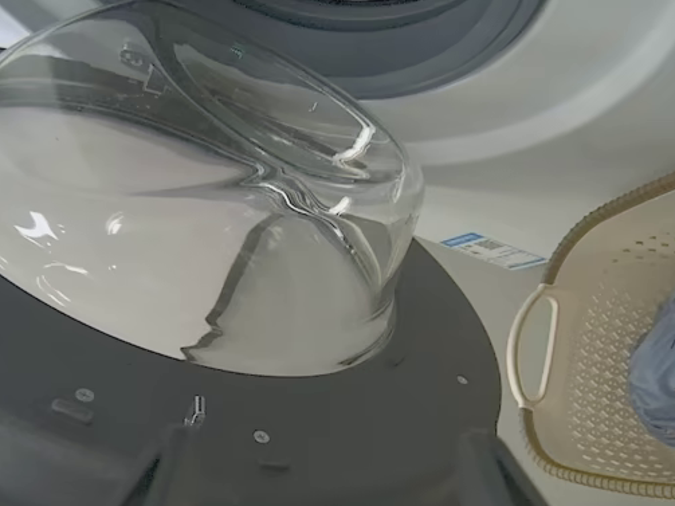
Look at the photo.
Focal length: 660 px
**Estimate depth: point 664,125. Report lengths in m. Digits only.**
0.460

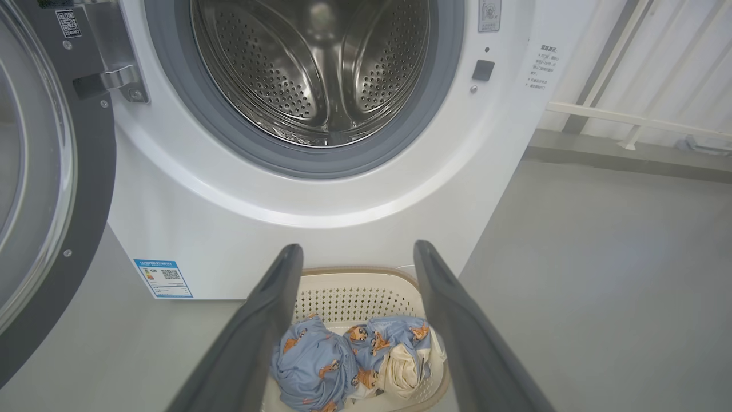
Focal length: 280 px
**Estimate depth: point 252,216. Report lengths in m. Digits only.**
0.407

